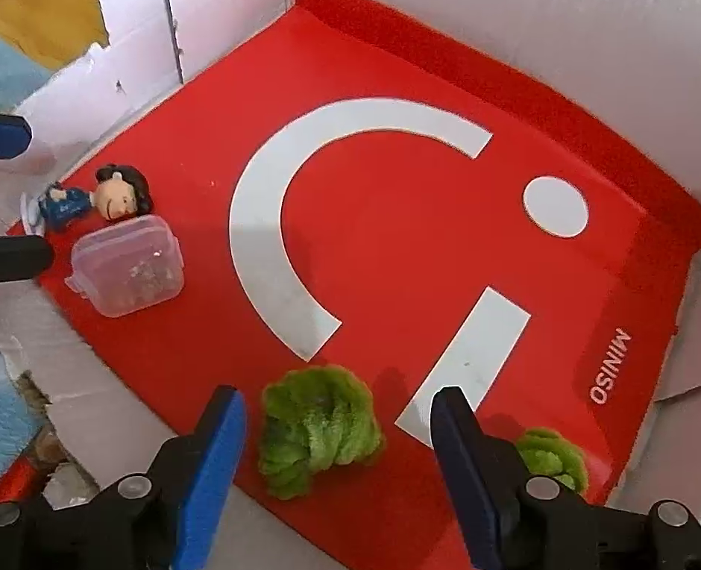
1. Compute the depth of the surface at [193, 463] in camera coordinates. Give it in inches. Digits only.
3.5
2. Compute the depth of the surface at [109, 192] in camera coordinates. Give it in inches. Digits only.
6.7
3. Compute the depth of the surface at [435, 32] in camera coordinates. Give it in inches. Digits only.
9.2
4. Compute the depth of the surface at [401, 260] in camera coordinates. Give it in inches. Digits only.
7.6
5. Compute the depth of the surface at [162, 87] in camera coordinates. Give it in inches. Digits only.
9.0
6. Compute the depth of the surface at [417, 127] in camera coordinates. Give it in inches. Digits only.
8.8
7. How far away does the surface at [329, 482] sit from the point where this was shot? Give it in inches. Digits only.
6.0
